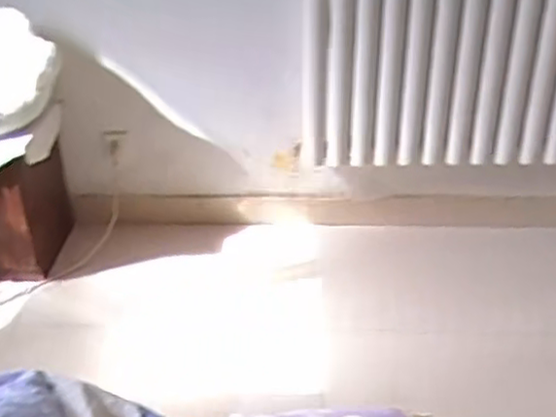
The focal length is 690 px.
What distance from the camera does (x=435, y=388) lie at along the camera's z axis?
1.689m

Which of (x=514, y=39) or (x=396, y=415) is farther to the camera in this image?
(x=514, y=39)

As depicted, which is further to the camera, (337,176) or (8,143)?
(337,176)

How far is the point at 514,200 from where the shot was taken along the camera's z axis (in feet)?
6.198

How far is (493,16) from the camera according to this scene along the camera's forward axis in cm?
138.3

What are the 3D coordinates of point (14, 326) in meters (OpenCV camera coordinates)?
(-0.643, 0.287, 1.647)

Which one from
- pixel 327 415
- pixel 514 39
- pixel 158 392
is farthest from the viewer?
pixel 158 392

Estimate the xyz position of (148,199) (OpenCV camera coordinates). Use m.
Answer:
(-0.364, -0.025, 1.924)

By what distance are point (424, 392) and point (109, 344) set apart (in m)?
0.771

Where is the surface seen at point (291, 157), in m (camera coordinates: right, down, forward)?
(0.032, -0.128, 1.767)

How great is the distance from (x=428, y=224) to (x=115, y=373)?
0.919 m

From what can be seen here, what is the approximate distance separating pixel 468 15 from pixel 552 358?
798mm

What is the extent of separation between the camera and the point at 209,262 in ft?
5.913

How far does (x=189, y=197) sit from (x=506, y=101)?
0.867m

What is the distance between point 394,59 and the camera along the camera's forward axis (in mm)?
1333

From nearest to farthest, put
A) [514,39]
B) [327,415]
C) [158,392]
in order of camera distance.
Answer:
1. [327,415]
2. [514,39]
3. [158,392]

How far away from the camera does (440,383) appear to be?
168.2 cm

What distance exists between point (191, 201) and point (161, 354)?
47.0cm

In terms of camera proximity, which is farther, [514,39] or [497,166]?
[497,166]

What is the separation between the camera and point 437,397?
1683 mm

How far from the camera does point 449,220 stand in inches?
75.47

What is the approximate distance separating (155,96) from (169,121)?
0.076m

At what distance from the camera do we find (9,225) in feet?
5.568
